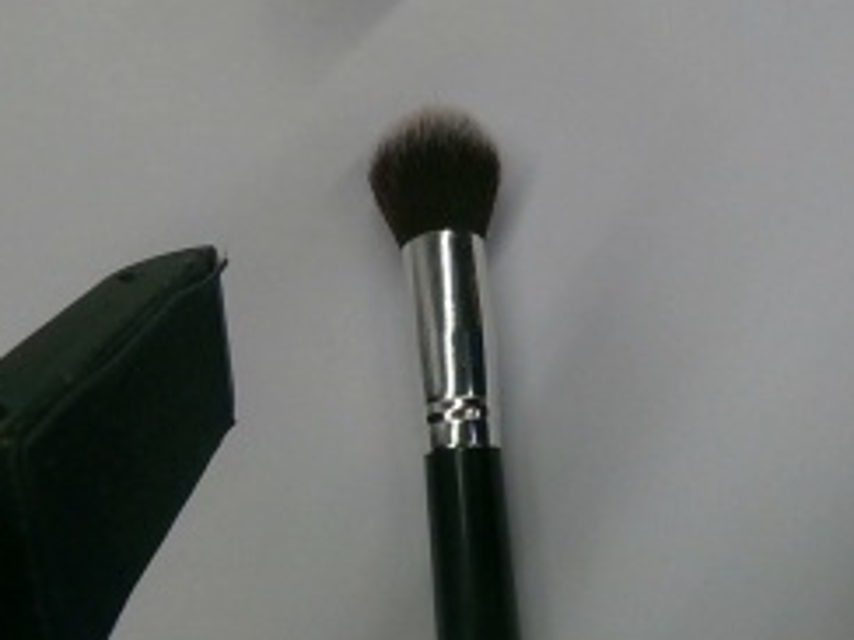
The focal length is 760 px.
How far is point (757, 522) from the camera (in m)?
0.16
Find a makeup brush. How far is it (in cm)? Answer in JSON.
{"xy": [435, 169], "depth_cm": 18.5}
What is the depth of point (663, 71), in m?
0.22
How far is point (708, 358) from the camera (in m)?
0.18
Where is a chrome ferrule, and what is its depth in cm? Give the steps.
Pixel: (446, 257)
Endpoints: (441, 231), (463, 447)
Size in pixels = √((463 − 441)² + (447 − 231)²) = 217 px
Actual size ≈ 5.0 cm
Depth = focal length × actual size ÷ size in pixels = 760 × 5.0 ÷ 217 = 17.5 cm
